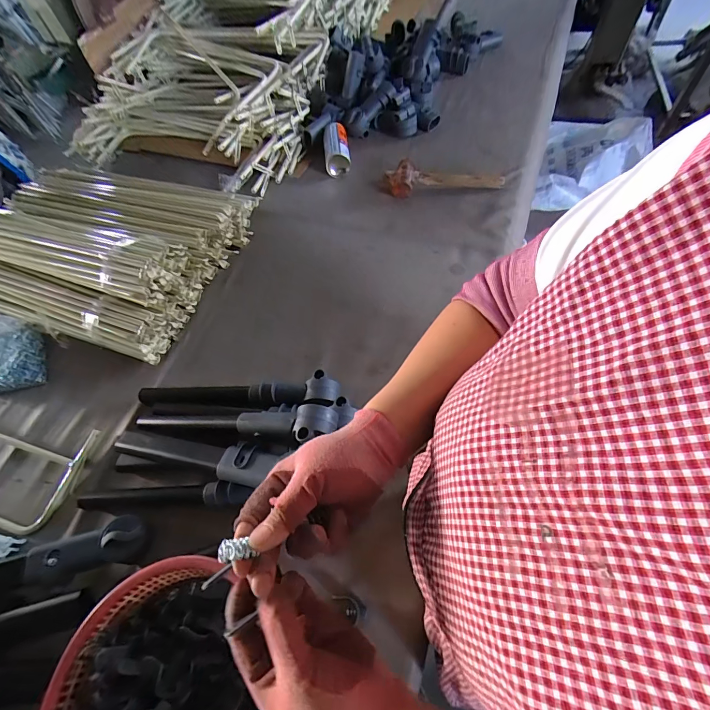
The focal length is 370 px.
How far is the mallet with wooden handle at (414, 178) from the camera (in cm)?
91.3
